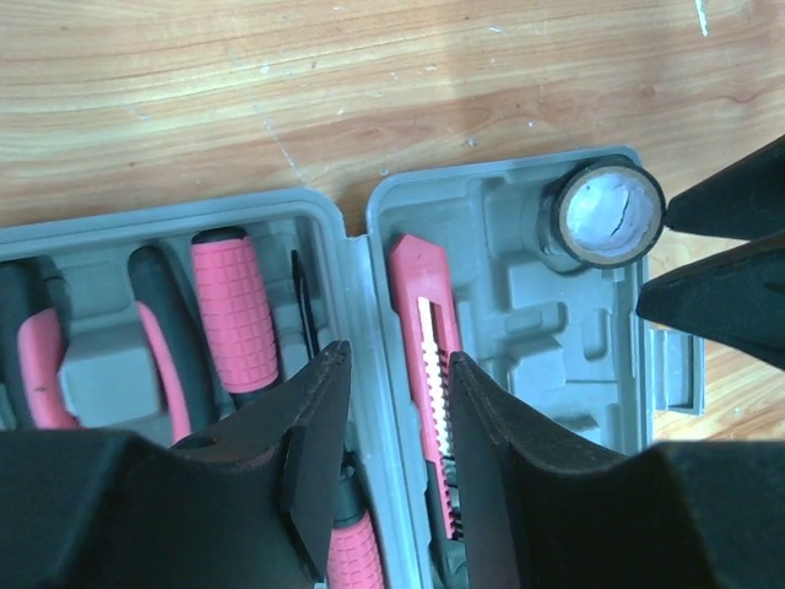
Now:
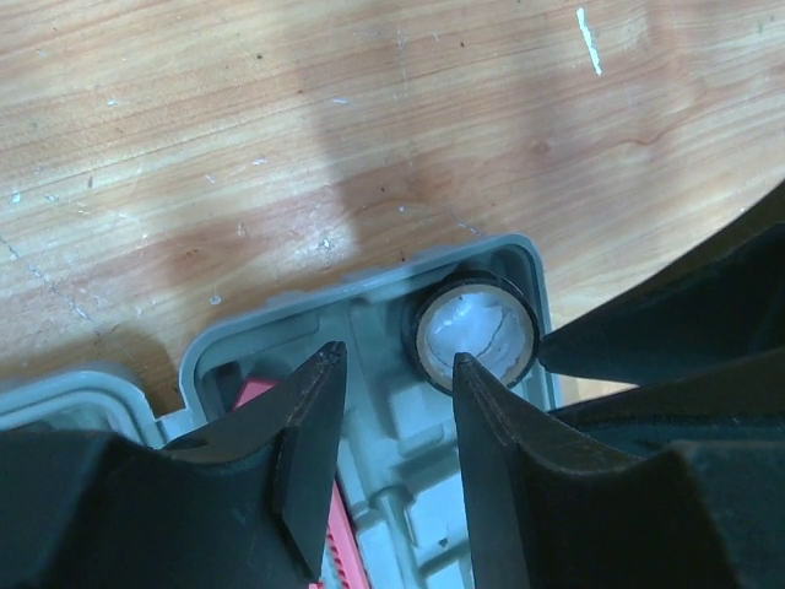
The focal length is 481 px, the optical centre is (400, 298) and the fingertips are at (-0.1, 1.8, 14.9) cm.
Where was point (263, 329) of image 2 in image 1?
[428, 185]
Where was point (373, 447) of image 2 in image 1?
[485, 318]
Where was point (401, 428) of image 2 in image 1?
[514, 302]
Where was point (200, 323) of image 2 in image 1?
[375, 182]
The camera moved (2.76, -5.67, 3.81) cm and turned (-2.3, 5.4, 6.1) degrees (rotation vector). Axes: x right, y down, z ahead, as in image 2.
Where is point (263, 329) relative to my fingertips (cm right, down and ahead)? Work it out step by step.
Same point in image 1: (428, 185)
Lens distortion: small
With the camera's turn undone = (428, 185) rotated by (2.3, -5.4, -6.1) degrees = (369, 164)
Parallax in y = 164 - 329 = -165 px
Pixels from centre = 164 - 298 = -134 px
Depth = (focal length * move down - pixels from centre * move ahead) / parallax = (481 * (-5.67) - (-134) * 3.81) / (-165) = (-2727.27 - (-510.54)) / (-165) = -2216.73 / (-165) = 13.4 cm
Right of the camera = (x - centre x) * depth / focal length = (263 - 400) * 13.4 / 481 = -3.8 cm
Down from the camera = (y - centre y) * depth / focal length = (329 - 298) * 13.4 / 481 = 0.9 cm
From the fingertips = (right, down, depth) - fingertips = (-3.8, 0.9, 13.4) - (-0.1, 1.8, 14.9) = (-3.7, -0.9, -1.5) cm
If I closed now, would that point be between the fingertips? maybe
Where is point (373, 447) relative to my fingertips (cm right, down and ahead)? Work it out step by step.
Same point in image 1: (485, 318)
Lens distortion: small
With the camera's turn undone = (485, 318) rotated by (2.3, -5.4, -6.1) degrees = (440, 292)
Parallax in y = 292 - 447 = -155 px
Pixels from centre = 292 - 298 = -6 px
Depth = (focal length * move down - pixels from centre * move ahead) / parallax = (481 * (-5.67) - (-6) * 3.81) / (-155) = (-2727.27 - (-22.86)) / (-155) = -2704.41 / (-155) = 17.4 cm
Right of the camera = (x - centre x) * depth / focal length = (373 - 400) * 17.4 / 481 = -1.0 cm
Down from the camera = (y - centre y) * depth / focal length = (447 - 298) * 17.4 / 481 = 5.4 cm
From the fingertips = (right, down, depth) - fingertips = (-1.0, 5.4, 17.4) - (-0.1, 1.8, 14.9) = (-0.9, 3.6, 2.5) cm
If I closed now, would that point be between the fingertips? no
